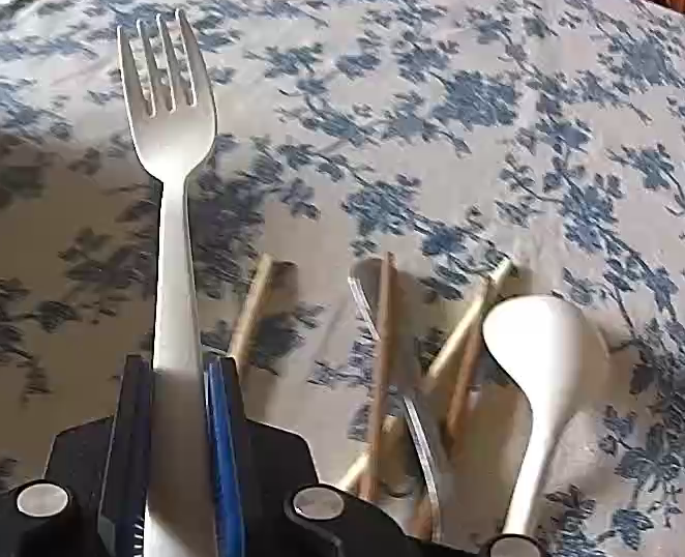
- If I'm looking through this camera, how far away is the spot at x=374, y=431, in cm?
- About 21.2 cm
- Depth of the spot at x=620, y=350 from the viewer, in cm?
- About 25.3 cm
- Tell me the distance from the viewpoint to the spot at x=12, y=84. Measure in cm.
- About 33.2 cm
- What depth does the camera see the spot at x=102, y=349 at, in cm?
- About 22.3 cm
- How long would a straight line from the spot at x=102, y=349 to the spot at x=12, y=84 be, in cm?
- About 21.0 cm
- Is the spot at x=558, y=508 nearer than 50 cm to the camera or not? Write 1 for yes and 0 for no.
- 1
